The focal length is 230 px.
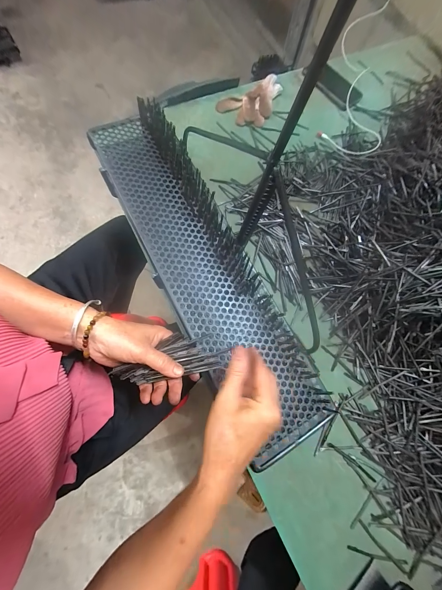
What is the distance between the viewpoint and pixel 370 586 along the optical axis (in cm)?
33.3

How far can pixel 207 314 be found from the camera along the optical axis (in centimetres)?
33.9

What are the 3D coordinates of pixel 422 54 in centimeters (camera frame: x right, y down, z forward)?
(57.7, -68.9, 64.9)

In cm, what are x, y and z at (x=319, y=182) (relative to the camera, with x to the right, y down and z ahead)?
(22.5, -25.8, 51.9)

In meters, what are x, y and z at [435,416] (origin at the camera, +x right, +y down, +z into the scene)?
(0.361, 0.204, 0.381)

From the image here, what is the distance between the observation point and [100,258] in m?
0.528

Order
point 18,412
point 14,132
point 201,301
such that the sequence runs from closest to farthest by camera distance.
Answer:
point 18,412 → point 201,301 → point 14,132

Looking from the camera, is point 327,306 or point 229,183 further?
point 229,183

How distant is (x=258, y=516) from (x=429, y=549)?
69.3 cm

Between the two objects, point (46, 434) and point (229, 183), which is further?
point (229, 183)

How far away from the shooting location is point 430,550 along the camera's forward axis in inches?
14.03

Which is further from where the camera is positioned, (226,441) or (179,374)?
(179,374)

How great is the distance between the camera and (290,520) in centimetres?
35.8

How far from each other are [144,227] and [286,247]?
0.907 feet

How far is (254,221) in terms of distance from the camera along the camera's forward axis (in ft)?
1.026

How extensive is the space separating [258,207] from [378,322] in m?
0.319

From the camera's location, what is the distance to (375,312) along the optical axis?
15.78 inches

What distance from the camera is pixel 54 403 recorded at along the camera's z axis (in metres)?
0.245

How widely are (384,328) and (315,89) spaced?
1.947 feet

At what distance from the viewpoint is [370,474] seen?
378 millimetres

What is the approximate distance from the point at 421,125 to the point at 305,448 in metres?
0.709

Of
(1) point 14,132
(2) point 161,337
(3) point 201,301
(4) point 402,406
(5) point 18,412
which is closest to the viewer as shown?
(5) point 18,412

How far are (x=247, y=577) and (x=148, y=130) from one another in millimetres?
932
